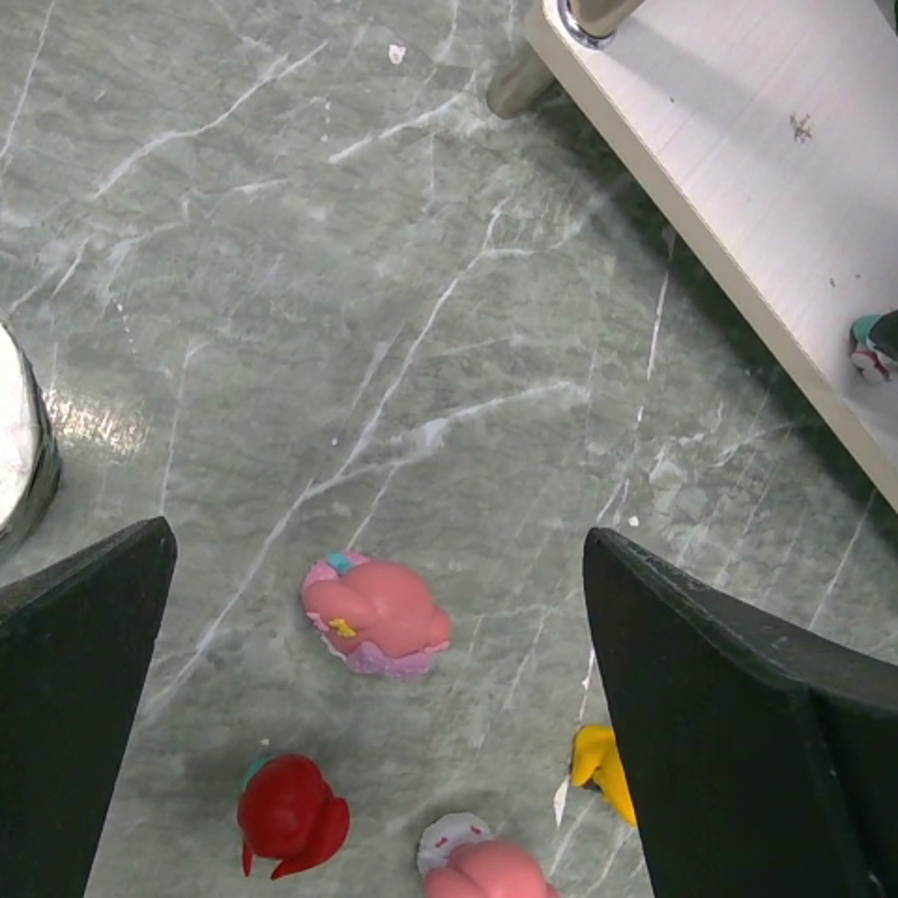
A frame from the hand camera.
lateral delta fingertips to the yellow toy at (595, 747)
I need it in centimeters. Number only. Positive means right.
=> 9.6
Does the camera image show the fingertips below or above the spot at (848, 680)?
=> above
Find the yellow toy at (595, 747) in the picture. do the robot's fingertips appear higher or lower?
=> higher
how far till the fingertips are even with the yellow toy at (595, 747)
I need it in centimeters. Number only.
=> 3.1
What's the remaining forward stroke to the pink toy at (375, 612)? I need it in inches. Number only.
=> 1.6
